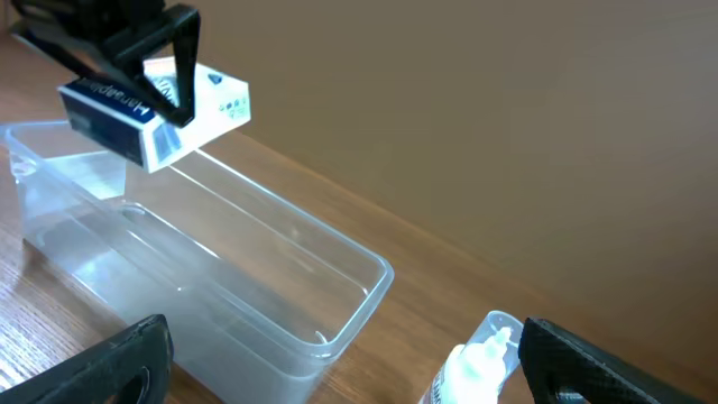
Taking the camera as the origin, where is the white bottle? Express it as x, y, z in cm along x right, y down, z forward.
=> (6.8, 11.1, 22.1)
